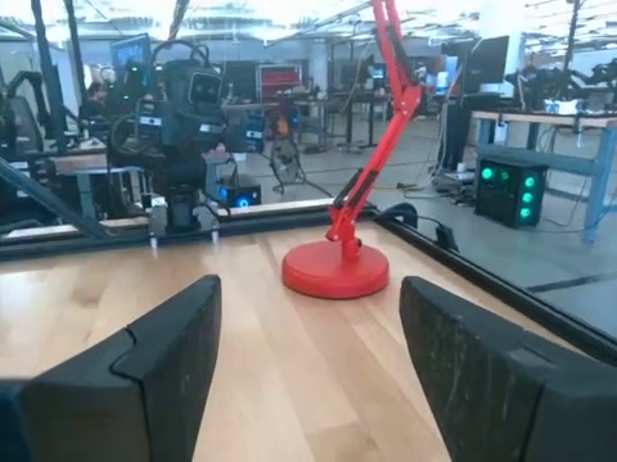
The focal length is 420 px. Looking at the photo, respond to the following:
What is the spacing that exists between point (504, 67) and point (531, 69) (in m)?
0.217

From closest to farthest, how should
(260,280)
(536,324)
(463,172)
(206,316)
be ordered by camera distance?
(206,316) < (536,324) < (260,280) < (463,172)

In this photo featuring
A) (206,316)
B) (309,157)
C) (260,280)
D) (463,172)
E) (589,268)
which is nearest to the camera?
(206,316)

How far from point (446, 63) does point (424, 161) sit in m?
1.075

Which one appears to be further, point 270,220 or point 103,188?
point 103,188

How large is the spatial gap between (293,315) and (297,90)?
4377mm

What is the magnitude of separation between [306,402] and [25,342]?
32.0 centimetres

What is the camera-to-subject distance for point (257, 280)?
0.572m

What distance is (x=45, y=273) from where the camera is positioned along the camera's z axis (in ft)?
1.948

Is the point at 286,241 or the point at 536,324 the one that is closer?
the point at 536,324

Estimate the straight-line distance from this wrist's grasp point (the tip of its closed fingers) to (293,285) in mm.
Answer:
434

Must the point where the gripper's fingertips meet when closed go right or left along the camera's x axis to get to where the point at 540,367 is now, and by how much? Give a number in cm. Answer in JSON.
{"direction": "right", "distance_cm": 3.3}

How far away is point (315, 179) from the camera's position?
4.080 metres

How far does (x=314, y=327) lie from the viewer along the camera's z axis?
46.1 cm

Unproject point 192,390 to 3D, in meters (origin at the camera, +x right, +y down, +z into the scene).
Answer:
(-0.023, 0.032, 0.080)

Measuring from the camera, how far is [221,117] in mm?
582

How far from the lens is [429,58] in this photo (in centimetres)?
401.5

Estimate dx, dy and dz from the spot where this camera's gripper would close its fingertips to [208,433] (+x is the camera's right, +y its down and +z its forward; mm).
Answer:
(-80, 140, 209)

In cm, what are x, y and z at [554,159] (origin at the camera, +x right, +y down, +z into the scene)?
(187.8, -54.7, 331.5)

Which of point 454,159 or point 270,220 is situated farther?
point 454,159

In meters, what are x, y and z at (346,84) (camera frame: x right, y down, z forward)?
(0.414, -1.641, 4.676)

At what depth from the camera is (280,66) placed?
444.4cm

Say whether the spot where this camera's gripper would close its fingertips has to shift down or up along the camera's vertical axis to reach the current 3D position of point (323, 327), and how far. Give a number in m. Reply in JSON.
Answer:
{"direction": "down", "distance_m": 0.088}

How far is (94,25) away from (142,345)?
3808 millimetres

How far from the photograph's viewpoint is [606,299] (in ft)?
7.793

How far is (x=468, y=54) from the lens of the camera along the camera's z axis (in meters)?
3.815

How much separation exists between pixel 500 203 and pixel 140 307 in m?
3.512
